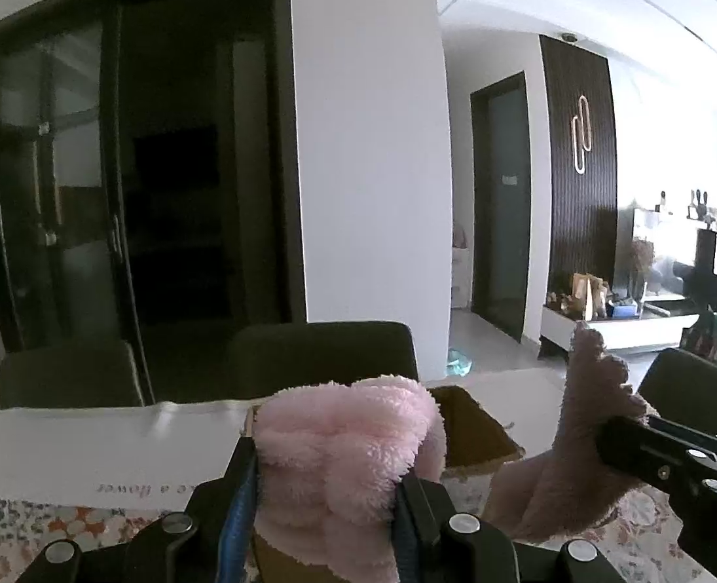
**What is the distance between the worktop near x=61, y=437 and point x=336, y=212, measured point to point (m)?**
1.18

**Q: distance between the open cardboard box near x=481, y=432 and point x=560, y=317 (m)?**
2.36

**Checking: how far is point x=336, y=212 from my camera right now (m)?**
1.49

